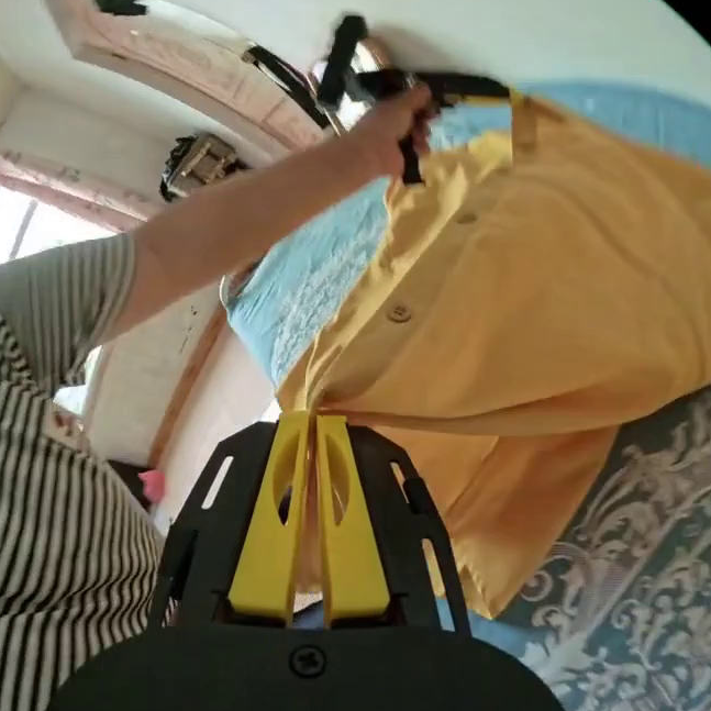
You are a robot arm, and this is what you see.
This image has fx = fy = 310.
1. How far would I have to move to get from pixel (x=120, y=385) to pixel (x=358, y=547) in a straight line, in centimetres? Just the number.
415.5
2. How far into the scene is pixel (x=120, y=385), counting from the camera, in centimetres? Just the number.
306.4
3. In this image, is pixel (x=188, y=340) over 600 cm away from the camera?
No.
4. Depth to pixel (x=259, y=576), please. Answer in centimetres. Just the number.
5.3
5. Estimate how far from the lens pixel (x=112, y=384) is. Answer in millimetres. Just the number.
3014
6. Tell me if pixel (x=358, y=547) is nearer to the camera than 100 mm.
Yes.
